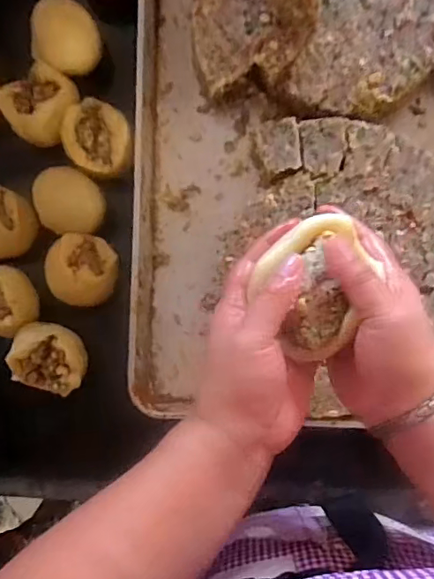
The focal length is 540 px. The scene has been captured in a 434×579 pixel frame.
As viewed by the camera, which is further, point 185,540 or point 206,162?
point 206,162

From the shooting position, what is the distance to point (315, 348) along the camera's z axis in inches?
13.30

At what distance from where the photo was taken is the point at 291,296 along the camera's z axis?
32.4 cm

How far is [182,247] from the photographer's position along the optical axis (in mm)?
630

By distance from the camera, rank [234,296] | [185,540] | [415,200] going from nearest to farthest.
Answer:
[185,540], [234,296], [415,200]

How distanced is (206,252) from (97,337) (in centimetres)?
19.1

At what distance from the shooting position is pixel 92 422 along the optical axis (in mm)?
681

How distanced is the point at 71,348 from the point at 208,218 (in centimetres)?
21.5

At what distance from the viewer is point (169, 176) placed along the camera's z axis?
2.086 feet

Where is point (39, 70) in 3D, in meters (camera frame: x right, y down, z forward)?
(-0.192, -0.228, 0.620)

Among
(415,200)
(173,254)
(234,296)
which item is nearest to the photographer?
(234,296)

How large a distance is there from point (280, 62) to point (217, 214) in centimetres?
16.3

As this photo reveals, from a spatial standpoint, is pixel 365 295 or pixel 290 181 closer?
pixel 365 295

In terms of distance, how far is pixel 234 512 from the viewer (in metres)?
0.319

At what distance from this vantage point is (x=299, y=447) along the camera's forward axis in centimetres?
59.6

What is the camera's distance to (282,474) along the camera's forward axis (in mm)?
591

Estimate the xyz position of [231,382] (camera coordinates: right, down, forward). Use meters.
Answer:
(0.009, 0.058, 0.314)

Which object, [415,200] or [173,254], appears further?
[173,254]

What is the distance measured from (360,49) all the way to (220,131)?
6.43 inches

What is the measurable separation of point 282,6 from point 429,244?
27.4 cm

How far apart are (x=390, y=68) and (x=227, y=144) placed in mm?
182

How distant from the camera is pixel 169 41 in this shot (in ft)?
2.152

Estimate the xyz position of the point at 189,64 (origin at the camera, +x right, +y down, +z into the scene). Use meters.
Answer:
(-0.032, -0.245, 0.654)
